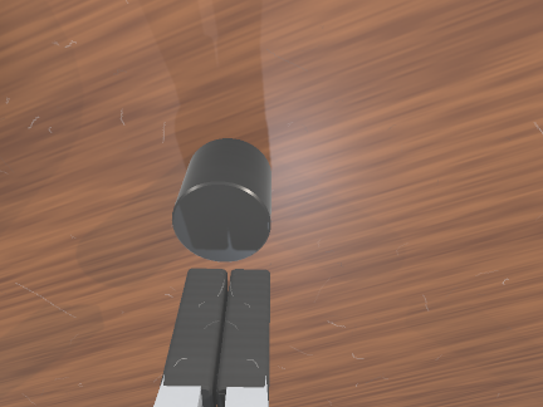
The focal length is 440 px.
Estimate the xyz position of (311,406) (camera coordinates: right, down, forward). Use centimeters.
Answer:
(2.0, 10.1, 21.9)

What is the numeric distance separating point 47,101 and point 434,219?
0.133 m

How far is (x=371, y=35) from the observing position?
0.406ft

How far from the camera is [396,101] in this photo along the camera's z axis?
0.439 feet

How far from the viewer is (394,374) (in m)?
0.205

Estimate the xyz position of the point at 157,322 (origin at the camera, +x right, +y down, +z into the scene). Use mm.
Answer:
(-48, 50, 187)

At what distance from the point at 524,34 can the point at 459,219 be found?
6.2cm

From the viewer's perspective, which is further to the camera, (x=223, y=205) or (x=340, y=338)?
(x=340, y=338)

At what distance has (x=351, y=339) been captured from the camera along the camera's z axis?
0.630 ft

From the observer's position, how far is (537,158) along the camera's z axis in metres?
0.144

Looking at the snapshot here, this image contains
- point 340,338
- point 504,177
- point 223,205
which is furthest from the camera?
point 340,338

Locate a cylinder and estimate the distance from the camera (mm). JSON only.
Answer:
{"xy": [224, 201], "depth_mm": 120}

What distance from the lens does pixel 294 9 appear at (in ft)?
0.395

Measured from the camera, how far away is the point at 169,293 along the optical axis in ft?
0.584

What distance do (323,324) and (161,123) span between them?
107mm

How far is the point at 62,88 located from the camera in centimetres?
13.3

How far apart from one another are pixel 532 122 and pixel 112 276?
0.515ft

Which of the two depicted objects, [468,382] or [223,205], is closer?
[223,205]
